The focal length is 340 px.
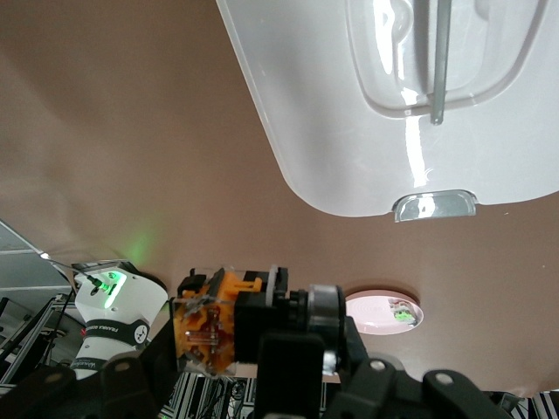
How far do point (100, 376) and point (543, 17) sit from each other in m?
0.26

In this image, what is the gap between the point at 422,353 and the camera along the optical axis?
87.5cm

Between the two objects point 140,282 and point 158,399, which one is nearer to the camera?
point 158,399

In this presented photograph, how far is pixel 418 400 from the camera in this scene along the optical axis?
0.335 feet

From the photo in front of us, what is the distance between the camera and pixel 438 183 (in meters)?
0.26

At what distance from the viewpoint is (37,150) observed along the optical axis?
502 mm

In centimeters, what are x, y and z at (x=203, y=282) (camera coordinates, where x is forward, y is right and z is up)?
(13.8, -3.2, -2.8)

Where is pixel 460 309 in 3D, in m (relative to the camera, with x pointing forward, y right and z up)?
(0.692, 0.367, -0.198)

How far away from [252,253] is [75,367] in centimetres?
39.0

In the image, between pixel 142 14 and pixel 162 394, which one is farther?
pixel 142 14

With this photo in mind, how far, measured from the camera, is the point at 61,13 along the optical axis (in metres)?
0.35

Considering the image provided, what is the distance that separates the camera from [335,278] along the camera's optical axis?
0.66 m

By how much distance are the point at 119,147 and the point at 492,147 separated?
0.45m

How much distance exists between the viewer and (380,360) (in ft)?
0.37

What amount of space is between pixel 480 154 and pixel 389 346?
29.81 inches

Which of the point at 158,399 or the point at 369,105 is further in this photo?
the point at 369,105

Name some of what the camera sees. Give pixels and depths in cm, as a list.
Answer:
- orange switch (210,319): 12.9 cm

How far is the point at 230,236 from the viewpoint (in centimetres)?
60.1
